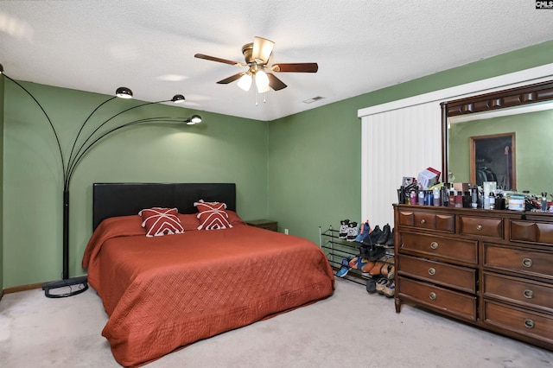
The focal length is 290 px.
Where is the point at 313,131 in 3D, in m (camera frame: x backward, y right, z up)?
(-4.59, 0.58, 0.83)

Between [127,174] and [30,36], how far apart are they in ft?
6.58

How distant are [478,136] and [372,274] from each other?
1779mm

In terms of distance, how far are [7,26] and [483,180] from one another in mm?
4154

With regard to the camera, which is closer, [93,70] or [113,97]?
[93,70]

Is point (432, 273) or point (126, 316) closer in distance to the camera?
point (126, 316)

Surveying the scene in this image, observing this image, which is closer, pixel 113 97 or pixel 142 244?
pixel 142 244

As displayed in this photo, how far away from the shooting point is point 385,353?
2.13m

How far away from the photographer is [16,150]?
3.36 m

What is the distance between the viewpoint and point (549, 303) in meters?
2.00

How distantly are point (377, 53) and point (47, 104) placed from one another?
3.82 m

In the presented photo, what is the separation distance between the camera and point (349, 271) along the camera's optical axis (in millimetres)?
3936

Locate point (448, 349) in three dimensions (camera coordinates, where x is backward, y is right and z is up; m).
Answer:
(-2.17, 1.29, -1.24)

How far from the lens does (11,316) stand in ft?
8.88

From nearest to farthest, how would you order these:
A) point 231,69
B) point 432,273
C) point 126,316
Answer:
point 126,316 → point 432,273 → point 231,69

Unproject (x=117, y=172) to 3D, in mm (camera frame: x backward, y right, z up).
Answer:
(-3992, -2188, 161)

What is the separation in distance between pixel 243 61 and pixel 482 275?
111 inches

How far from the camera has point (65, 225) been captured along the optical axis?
11.4 feet

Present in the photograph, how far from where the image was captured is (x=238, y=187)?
519cm

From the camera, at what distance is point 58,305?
2963 millimetres

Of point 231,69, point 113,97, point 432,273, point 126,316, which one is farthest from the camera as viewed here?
point 113,97

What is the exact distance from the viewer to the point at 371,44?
2510 millimetres

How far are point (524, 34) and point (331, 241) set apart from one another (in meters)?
3.07
